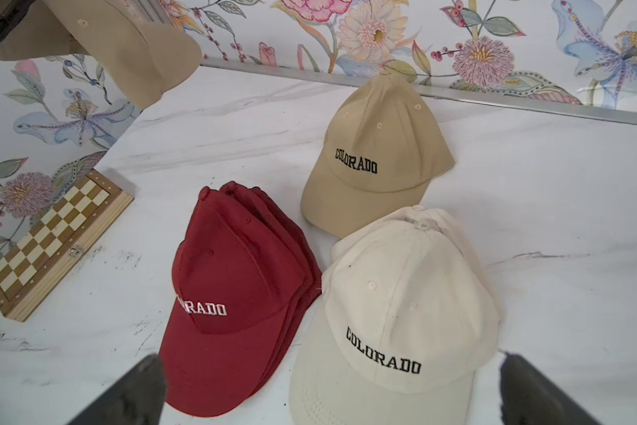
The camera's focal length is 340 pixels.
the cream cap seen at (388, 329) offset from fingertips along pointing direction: 16 centimetres.
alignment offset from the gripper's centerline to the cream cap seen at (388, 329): Right 5 centimetres, down 16 centimetres.
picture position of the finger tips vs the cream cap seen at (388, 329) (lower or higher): Lower.
